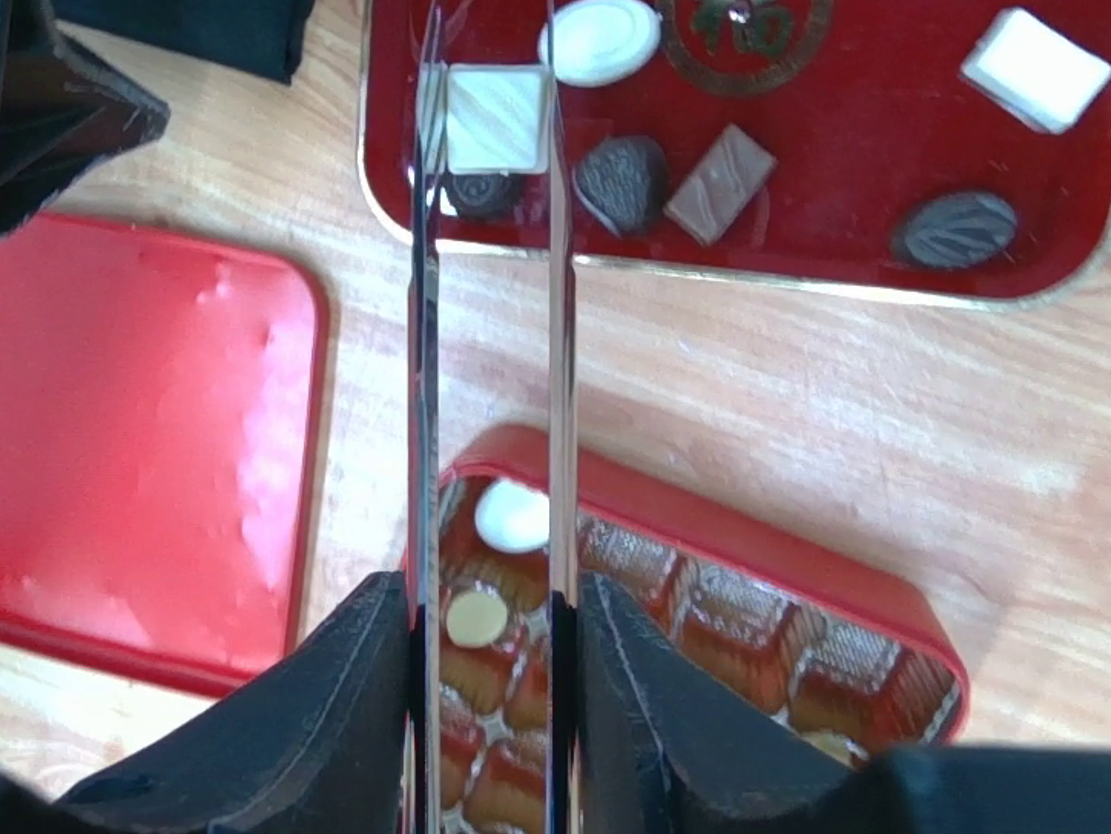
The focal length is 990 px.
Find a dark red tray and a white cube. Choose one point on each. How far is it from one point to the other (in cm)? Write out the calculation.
Dark red tray: at (886, 135), depth: about 31.7 cm
White cube: at (1028, 66), depth: about 29.1 cm
Offset in the image plane: about 3.4 cm
Depth offset = 31.7 - 29.1 = 2.6 cm
Straight-line distance = sqrt(offset in the image plane^2 + depth offset^2) = sqrt(3.4^2 + 2.6^2) = 4.3 cm
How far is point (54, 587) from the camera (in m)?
0.431
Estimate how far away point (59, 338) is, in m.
0.400
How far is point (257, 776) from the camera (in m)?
0.075
